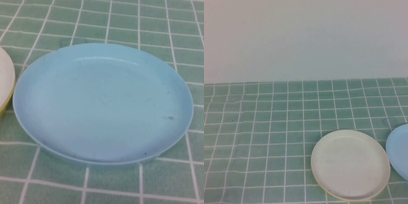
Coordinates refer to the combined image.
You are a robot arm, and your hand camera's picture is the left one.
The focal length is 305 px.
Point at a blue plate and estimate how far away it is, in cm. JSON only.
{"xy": [103, 100], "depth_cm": 34.5}
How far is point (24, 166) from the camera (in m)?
0.275
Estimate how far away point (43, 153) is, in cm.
28.6
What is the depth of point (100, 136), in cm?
30.5
